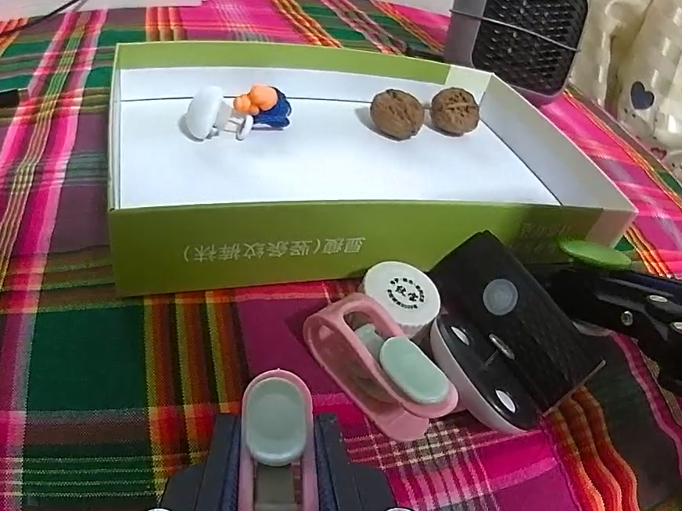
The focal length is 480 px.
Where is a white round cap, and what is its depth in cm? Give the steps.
Pixel: (399, 287)
Endpoints: (376, 265), (432, 321)
Size in pixels = √((432 − 376)² + (321 − 265)²) = 79 px
Real size ≈ 2.6 cm
Distance = focal length × real size / size in pixels = 480 × 2.6 / 79 = 15.8 cm
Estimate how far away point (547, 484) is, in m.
0.130
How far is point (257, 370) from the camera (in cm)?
14.5
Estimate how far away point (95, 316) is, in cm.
14.8
